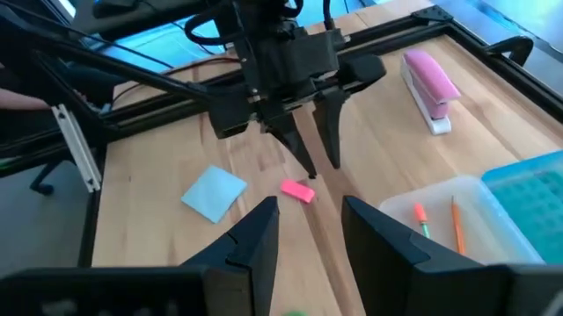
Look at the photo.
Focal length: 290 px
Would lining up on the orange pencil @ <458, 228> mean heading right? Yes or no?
yes
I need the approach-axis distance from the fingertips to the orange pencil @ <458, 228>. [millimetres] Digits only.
206
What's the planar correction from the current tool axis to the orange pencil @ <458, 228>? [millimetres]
right: 203; down: 149
